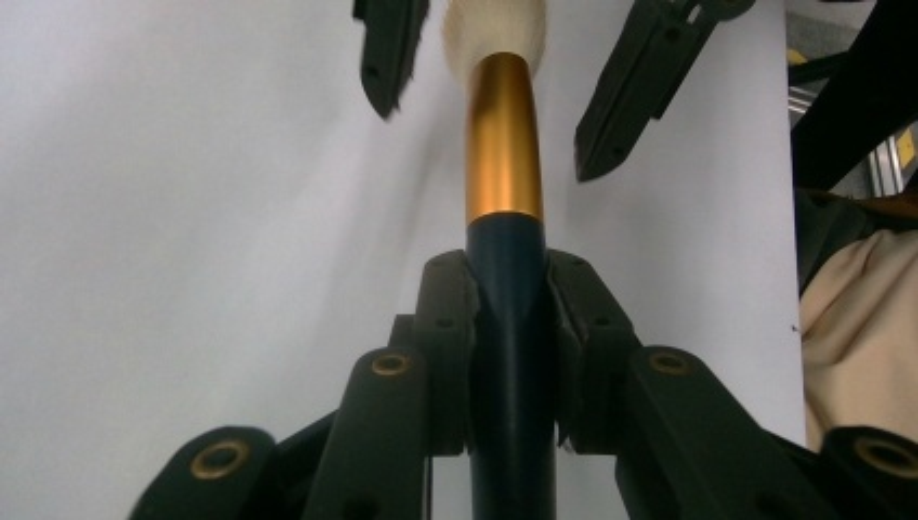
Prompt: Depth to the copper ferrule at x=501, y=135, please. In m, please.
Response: 0.094

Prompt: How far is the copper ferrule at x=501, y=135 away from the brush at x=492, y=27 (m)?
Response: 0.029

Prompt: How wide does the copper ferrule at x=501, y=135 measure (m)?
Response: 0.014

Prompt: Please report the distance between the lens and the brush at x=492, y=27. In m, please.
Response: 0.105

